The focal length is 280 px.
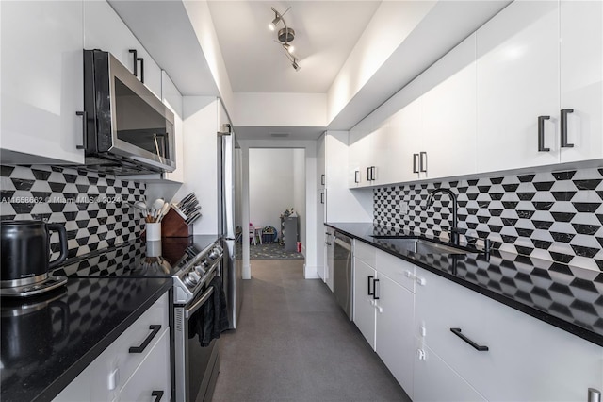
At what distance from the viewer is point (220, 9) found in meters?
1.94

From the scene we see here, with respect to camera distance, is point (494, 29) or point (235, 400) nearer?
point (494, 29)

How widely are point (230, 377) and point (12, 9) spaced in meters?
2.11

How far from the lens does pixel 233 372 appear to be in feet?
6.45

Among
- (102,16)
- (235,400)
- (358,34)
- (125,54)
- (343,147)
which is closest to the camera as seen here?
(102,16)

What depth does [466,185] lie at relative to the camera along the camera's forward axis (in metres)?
1.90

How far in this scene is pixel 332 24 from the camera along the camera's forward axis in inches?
83.4

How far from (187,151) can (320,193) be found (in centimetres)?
210

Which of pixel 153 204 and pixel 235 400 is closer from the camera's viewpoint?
pixel 235 400

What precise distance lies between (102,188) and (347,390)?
202 cm

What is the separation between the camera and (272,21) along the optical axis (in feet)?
6.62

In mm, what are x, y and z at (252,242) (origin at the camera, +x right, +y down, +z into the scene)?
(-1216, 1050, 6914)

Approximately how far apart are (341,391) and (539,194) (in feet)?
5.30

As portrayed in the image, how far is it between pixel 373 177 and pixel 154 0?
218 cm

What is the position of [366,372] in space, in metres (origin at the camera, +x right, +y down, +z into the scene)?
(0.46, 1.22, 1.97)

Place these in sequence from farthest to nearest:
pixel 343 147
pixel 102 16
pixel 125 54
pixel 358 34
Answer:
pixel 343 147 → pixel 358 34 → pixel 125 54 → pixel 102 16

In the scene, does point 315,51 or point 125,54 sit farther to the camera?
point 315,51

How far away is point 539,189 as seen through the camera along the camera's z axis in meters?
1.40

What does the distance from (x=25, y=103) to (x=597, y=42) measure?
5.85ft

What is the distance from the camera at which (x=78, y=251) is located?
1.50 m

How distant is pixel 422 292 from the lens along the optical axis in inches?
55.0

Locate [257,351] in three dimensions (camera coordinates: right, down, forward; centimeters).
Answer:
(-35, 121, 223)

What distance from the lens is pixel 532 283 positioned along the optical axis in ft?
3.32
